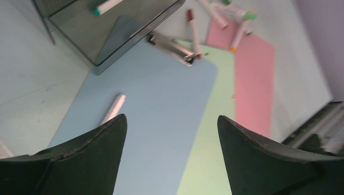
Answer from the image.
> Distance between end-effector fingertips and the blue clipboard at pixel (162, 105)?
17.1 cm.
